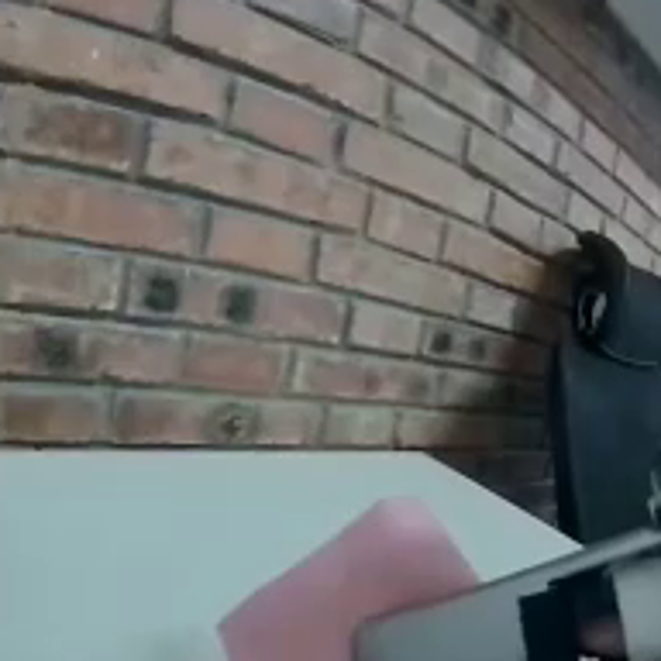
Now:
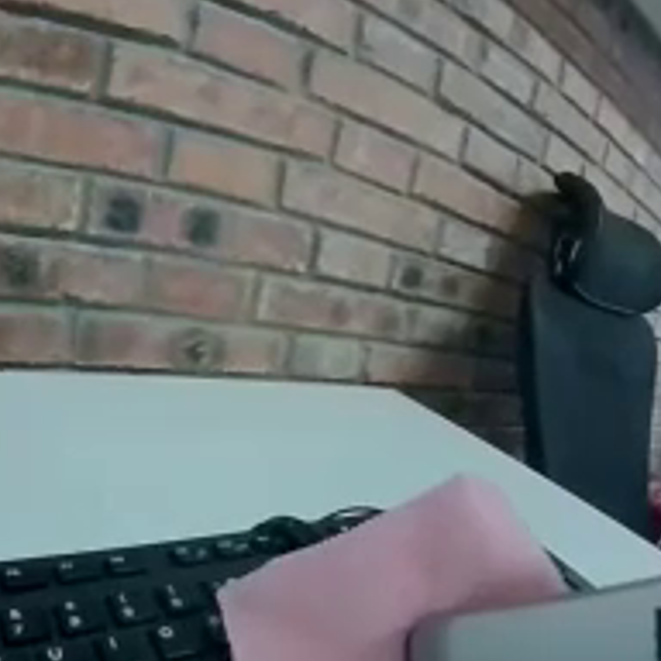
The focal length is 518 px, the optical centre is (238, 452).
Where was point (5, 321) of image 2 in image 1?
[43, 402]
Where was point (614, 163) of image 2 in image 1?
[633, 216]
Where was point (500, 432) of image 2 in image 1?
[526, 486]
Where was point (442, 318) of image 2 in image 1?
[470, 380]
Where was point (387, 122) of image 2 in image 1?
[417, 191]
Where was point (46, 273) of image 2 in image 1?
[85, 354]
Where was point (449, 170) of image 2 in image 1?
[476, 235]
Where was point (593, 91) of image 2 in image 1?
[612, 146]
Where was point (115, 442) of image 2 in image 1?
[163, 533]
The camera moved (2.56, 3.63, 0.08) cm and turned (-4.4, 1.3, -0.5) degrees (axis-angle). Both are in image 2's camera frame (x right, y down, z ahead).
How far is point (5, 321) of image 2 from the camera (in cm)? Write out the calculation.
In image 1: (43, 402)
Lens distortion: too large to triangulate
Estimated depth ≈ 42.9 cm
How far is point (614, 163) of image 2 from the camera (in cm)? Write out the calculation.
In image 1: (633, 216)
Lens distortion: too large to triangulate
Estimated depth ≈ 71.6 cm
